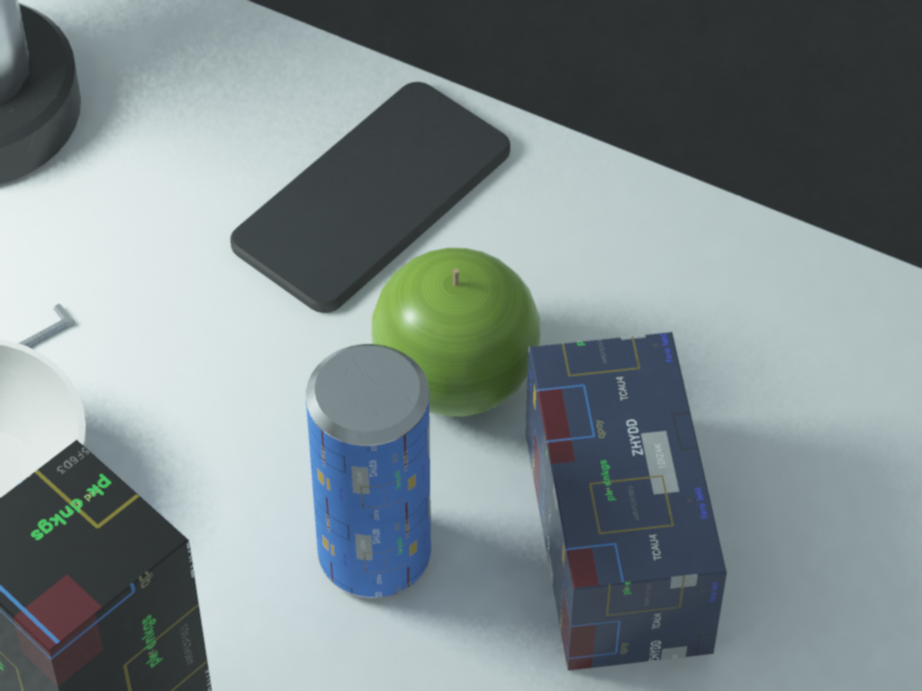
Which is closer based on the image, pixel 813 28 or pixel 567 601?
pixel 567 601

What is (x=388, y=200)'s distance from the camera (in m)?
1.34

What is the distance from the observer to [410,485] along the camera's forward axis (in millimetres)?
1138

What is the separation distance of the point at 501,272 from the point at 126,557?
0.978 ft

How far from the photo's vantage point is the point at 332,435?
110.3 cm

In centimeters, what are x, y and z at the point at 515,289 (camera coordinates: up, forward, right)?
(2.7, 123.0, 2.6)

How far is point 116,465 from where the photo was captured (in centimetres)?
125.0

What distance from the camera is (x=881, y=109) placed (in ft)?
7.99

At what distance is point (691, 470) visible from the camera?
116.2 cm

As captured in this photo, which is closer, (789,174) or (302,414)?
(302,414)

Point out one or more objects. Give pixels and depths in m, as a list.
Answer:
- can (370, 469): 1.115 m
- phone (369, 196): 1.338 m

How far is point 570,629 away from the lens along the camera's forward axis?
3.788 feet

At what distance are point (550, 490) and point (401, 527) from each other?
7.1cm

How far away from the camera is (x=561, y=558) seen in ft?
3.81

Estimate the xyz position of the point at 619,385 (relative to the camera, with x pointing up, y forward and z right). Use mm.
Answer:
(-18, 1190, 72)

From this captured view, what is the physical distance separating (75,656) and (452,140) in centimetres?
45.4

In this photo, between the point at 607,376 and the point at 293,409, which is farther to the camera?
the point at 293,409

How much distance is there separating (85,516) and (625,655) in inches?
11.25
